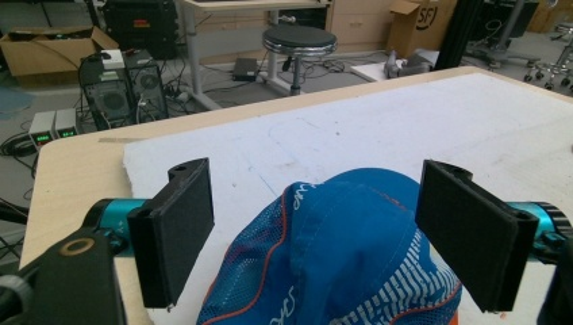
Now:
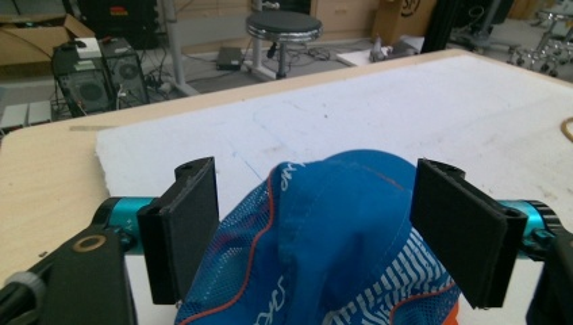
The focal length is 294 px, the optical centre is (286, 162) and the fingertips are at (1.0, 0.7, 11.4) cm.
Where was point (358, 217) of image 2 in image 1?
[361, 237]
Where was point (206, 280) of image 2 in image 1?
[224, 287]
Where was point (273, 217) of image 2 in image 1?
[286, 232]
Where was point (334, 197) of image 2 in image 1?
[341, 218]
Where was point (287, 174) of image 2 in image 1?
[299, 194]
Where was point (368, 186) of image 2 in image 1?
[372, 208]
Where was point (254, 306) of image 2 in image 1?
[267, 312]
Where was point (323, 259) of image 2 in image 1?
[329, 274]
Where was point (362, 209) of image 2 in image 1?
[366, 229]
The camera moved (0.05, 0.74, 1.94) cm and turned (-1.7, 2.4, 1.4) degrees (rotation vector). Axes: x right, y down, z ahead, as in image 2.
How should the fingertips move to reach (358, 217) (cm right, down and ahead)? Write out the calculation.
Same point in image 1: (361, 237)
Lens distortion: small
With the camera's turn undone = (361, 237) rotated by (1.7, -2.4, -1.4) degrees = (349, 225)
Disparity in x = 349 - 358 = -9 px, too small to triangulate
Depth by eye ≈ 13.1 cm
Right of the camera = (x - centre x) × depth / focal length = (358 - 286) × 13.1 / 294 = 3.2 cm
Down from the camera = (y - centre y) × depth / focal length = (217 - 162) × 13.1 / 294 = 2.5 cm
From the fingertips = (right, down, depth) - fingertips = (3.2, 2.5, 13.1) - (1.0, 0.7, 11.4) = (2.2, 1.8, 1.7) cm
Between the fingers? no
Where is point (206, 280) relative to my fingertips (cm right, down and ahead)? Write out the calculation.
Same point in image 1: (224, 287)
Lens distortion: small
With the camera's turn undone = (224, 287) rotated by (1.7, -2.4, -1.4) degrees = (215, 280)
Disparity in x = 215 - 206 = 9 px, too small to triangulate
Depth by eye ≈ 16.0 cm
Right of the camera = (x - centre x) × depth / focal length = (206 - 286) × 16.0 / 294 = -4.4 cm
Down from the camera = (y - centre y) × depth / focal length = (280 - 162) × 16.0 / 294 = 6.4 cm
From the fingertips = (right, down, depth) - fingertips = (-4.4, 6.4, 16.0) - (1.0, 0.7, 11.4) = (-5.4, 5.7, 4.6) cm
Between the fingers? no
